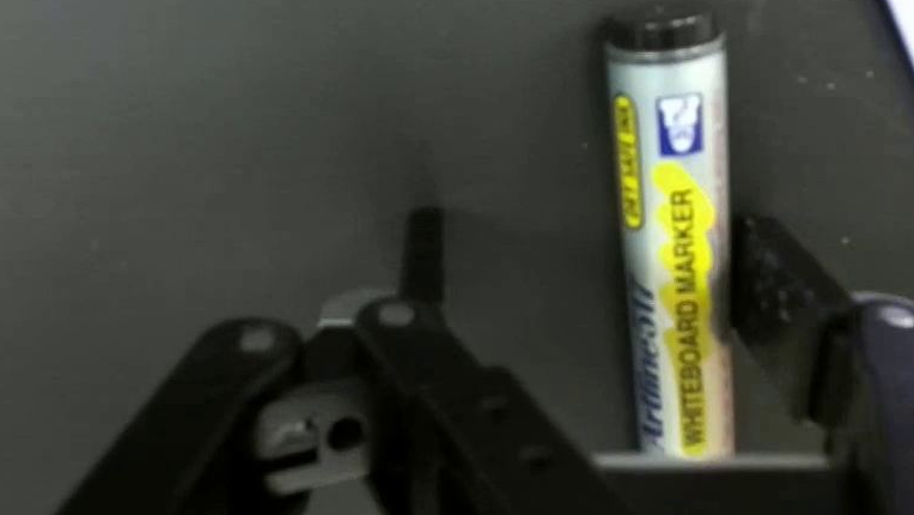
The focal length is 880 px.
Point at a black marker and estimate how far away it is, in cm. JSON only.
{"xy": [680, 247], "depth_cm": 15.0}
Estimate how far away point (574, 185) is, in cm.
16.5
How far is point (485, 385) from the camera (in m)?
0.10
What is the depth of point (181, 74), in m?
0.15
